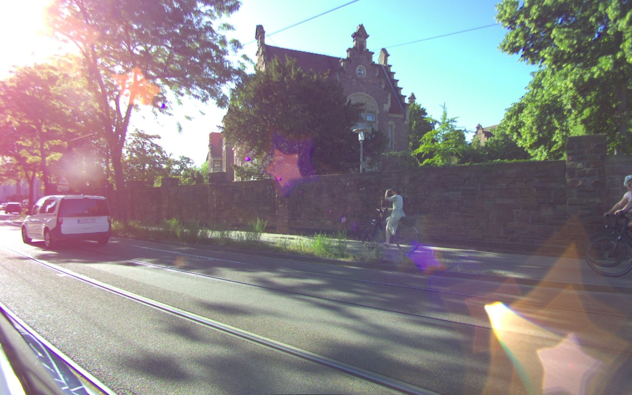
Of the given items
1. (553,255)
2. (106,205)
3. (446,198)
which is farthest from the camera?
(106,205)

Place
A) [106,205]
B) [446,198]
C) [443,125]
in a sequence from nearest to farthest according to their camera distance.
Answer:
1. [446,198]
2. [106,205]
3. [443,125]

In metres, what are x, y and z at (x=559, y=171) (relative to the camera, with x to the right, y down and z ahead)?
(5.95, -0.59, 7.88)

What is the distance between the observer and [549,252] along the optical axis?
7.95 metres

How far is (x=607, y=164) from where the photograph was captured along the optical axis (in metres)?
7.26

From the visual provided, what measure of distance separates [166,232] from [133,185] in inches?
459

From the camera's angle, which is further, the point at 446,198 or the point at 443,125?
the point at 443,125

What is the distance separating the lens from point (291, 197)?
13.2m

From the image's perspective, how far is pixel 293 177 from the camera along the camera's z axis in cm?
1316

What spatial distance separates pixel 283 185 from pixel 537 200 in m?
8.53

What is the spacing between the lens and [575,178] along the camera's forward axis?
758 cm

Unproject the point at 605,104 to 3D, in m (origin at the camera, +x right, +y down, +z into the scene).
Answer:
(13.04, -3.95, 14.53)

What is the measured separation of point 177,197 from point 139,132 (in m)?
32.4

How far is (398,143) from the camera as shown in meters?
37.6

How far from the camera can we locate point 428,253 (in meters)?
8.44

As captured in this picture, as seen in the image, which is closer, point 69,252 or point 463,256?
point 463,256

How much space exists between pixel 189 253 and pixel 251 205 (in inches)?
193

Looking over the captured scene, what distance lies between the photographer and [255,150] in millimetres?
23056

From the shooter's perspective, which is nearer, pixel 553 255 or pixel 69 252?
pixel 553 255

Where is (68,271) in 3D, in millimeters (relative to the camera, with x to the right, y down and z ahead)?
(-5463, 1634, 7387)

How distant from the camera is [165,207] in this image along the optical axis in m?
19.3

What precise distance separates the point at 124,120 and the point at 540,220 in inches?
627

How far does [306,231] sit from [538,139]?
10959mm
